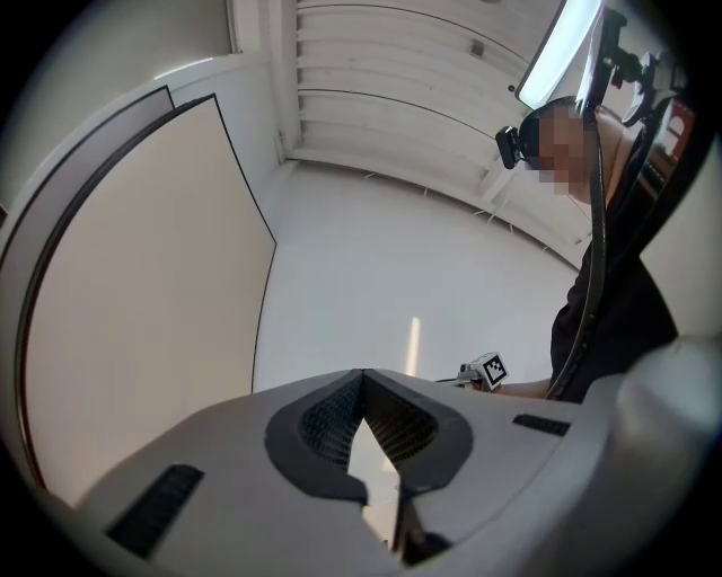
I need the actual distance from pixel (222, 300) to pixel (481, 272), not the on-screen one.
~1.67m.

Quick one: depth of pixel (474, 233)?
~1.40m.

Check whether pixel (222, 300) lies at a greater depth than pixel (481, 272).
No.

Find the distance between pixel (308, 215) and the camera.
~1.21m.

